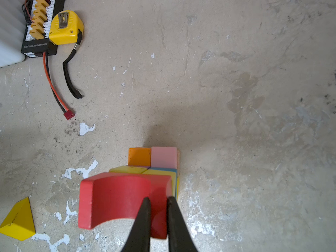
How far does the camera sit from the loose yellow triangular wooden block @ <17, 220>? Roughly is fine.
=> about 20 centimeters
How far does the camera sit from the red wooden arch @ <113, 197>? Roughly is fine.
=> about 10 centimeters
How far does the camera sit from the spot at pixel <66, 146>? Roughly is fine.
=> about 23 centimeters
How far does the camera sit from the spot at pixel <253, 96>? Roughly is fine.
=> about 21 centimeters
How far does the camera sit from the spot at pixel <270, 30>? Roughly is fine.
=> about 22 centimeters
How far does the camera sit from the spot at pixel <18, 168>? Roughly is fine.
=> about 24 centimeters
